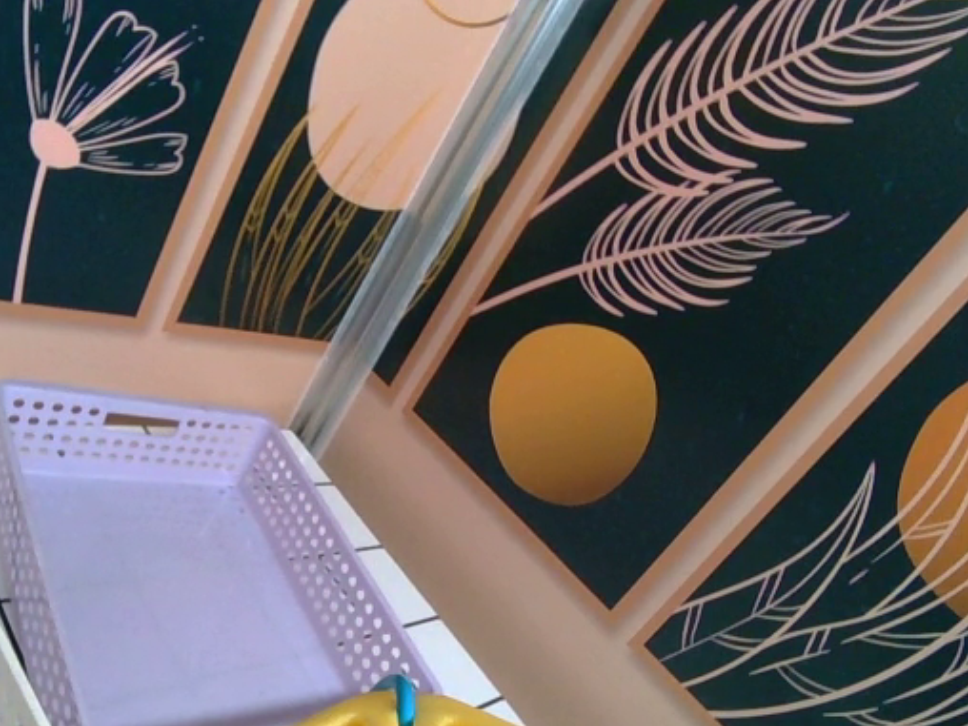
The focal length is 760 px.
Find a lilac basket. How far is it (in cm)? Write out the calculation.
Location: (195, 606)
Opposite edges: (10, 619), (318, 497)
Size in the image = √((318 − 10)² + (619 − 497)²) = 331 px
Real size ≈ 26.5 cm
Distance from the camera = focal length × real size / size in the image = 760 × 26.5 / 331 = 60.8 cm
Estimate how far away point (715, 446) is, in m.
0.642
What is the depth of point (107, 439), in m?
0.640
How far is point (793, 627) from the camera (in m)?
0.604
